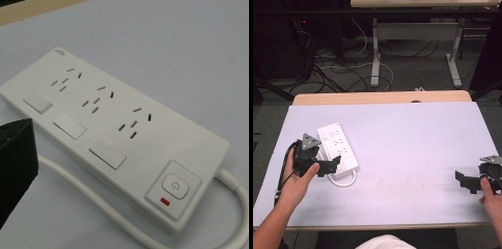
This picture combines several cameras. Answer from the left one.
The length of the main power button near column 173, row 187 is about 0.7 in.
For the main power button near column 173, row 187, the width is 0.5 in.
The white rocker switch near column 107, row 153 is approximately 0.6 in in width.
